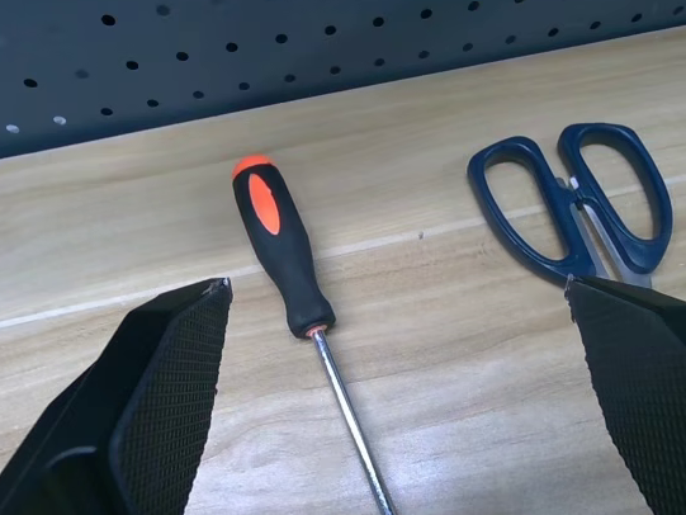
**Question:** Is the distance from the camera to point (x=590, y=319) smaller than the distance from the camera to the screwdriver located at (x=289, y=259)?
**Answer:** yes

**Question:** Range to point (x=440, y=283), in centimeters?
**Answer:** 22.6 cm

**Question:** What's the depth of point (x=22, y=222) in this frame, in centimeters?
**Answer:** 26.1 cm

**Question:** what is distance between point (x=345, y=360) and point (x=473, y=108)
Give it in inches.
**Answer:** 6.1 in

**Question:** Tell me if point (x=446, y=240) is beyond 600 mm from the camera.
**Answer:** no

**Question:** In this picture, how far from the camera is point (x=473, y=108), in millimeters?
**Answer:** 267 mm

